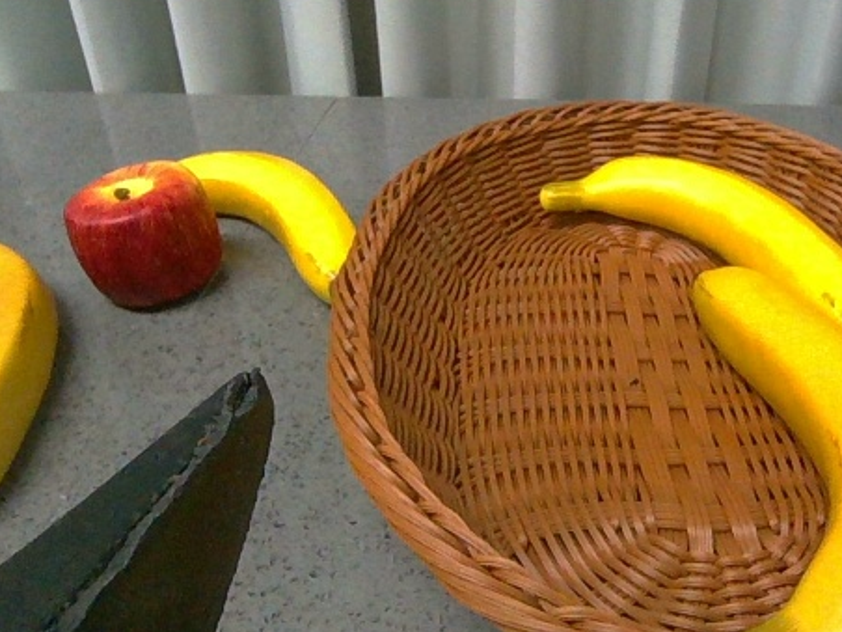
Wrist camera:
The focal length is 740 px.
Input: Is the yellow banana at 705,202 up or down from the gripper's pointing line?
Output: down
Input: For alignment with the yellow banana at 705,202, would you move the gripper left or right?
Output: right
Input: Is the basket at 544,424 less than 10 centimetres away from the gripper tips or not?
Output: no
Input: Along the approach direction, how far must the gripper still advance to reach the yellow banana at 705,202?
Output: 26.1 centimetres
